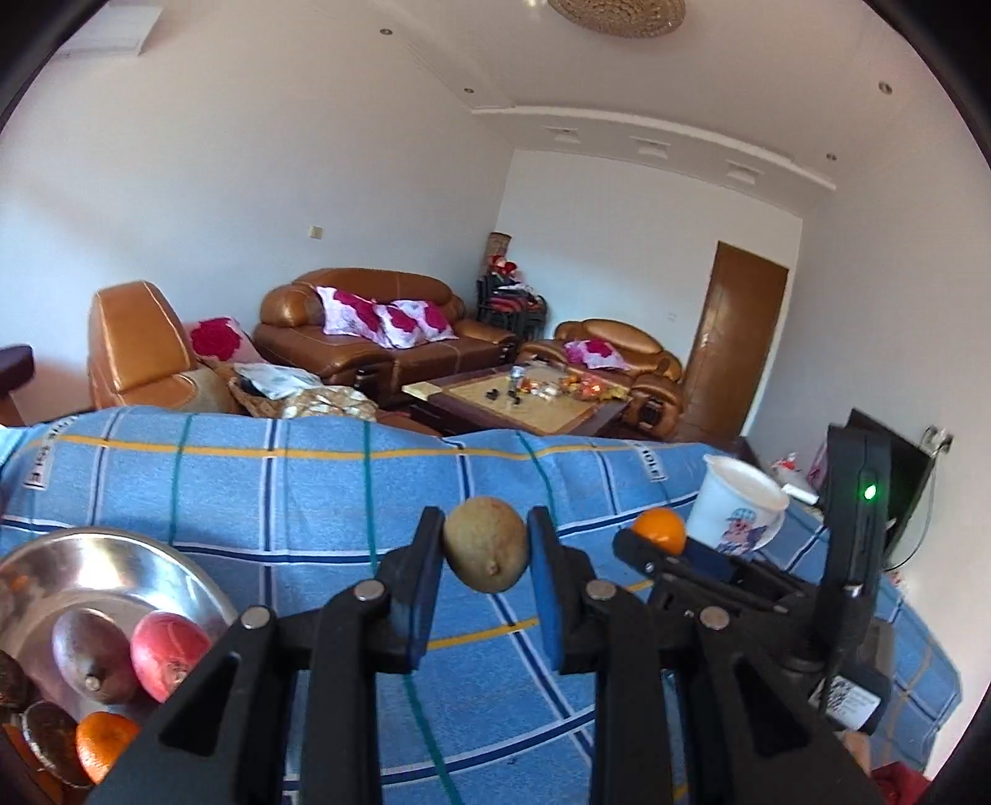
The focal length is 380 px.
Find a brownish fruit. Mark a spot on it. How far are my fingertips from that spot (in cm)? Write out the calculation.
Where the fingertips would meet: pixel (484, 522), depth: about 13.1 cm
Brownish fruit: pixel (487, 546), depth: about 10.2 cm
Forward = object depth - fingertip depth = 10.2 - 13.1 = -2.9 cm
Right of the fingertips: about 0.1 cm
Down from the fingertips: about -0.1 cm
Total distance = sqrt(forward^2 + right^2 + down^2) = sqrt((-2.9)^2 + 0.1^2 + (-0.1)^2) = 2.9 cm
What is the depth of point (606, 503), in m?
0.362
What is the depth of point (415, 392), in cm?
159.9
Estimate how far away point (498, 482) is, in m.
0.321
